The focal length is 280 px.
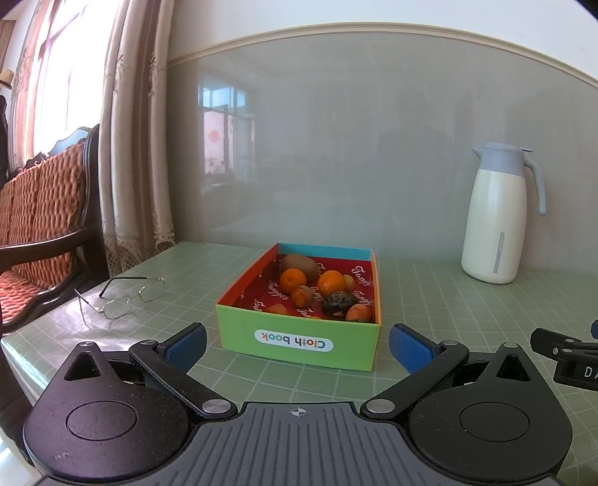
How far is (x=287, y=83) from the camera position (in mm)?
558

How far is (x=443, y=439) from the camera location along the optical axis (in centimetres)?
4.5

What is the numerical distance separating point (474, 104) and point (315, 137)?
0.374 m

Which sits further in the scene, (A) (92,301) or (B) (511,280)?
(B) (511,280)

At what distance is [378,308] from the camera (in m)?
0.274

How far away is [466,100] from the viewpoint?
1.498 ft

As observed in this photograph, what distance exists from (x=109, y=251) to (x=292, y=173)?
0.529 m

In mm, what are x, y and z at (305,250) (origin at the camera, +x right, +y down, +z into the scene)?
(12, -15, 484)

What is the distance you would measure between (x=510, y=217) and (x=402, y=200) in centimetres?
24.0

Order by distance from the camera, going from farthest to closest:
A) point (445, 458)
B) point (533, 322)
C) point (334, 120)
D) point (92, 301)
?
point (334, 120), point (92, 301), point (533, 322), point (445, 458)

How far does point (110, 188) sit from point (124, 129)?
158 mm

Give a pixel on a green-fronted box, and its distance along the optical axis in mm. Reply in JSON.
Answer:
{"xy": [299, 342], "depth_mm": 264}

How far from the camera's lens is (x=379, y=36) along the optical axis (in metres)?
0.461

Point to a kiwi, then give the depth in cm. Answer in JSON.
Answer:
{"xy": [294, 264], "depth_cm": 44.2}

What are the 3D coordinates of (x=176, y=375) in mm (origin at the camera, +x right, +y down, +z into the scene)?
(-37, 35, 73)

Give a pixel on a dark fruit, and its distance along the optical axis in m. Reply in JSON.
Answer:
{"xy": [338, 302], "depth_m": 0.351}

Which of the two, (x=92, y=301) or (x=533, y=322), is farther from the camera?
(x=92, y=301)

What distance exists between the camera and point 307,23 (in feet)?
1.623

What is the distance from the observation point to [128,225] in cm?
62.9

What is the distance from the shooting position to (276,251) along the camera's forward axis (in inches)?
18.89
